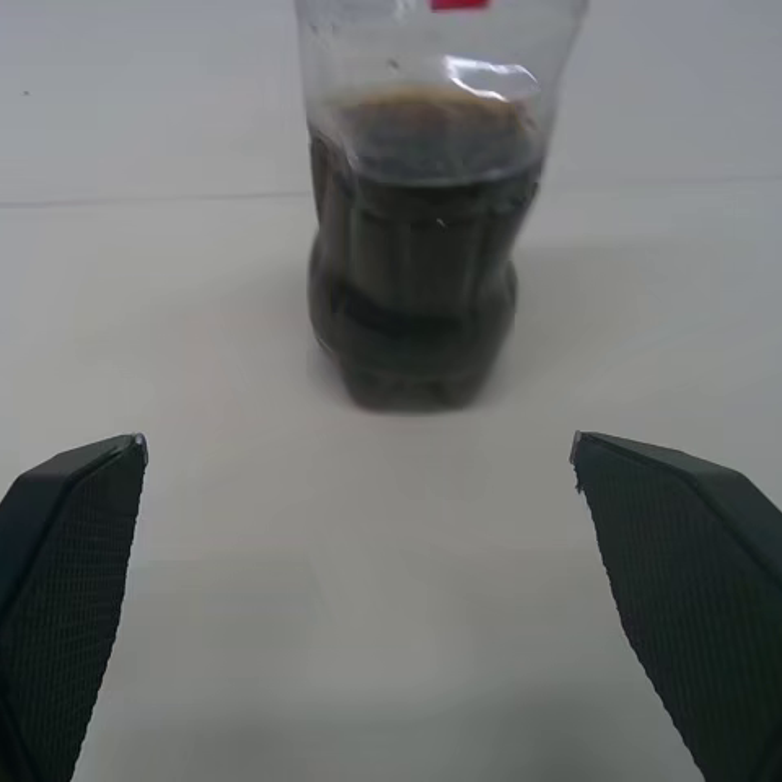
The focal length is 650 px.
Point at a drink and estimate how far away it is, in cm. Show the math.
Pixel: (412, 277)
Endpoints: (315, 246), (510, 246)
Size in pixels = 510 - 315 = 195 px
Real size ≈ 5.4 cm
Distance = focal length * real size / size in pixels = 650 * 5.4 / 195 = 18.0 cm
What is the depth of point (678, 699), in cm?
7.5
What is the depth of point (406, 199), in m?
0.153
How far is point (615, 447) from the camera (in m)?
0.092
